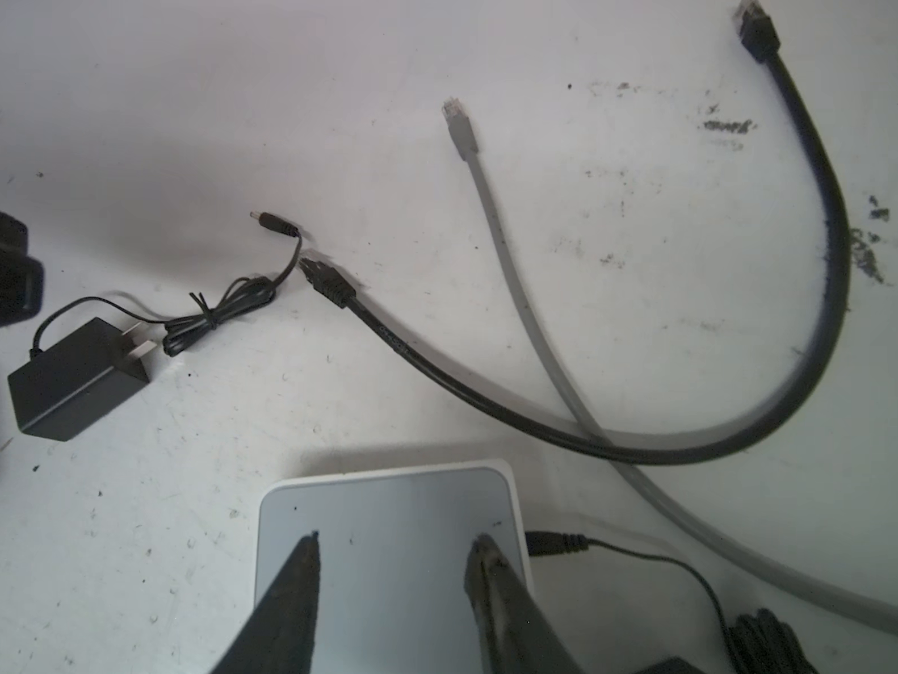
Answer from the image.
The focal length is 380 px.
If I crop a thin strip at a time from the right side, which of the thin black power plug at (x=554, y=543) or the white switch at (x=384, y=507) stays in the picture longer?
The white switch.
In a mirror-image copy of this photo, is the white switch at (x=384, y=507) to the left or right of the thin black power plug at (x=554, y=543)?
Right.
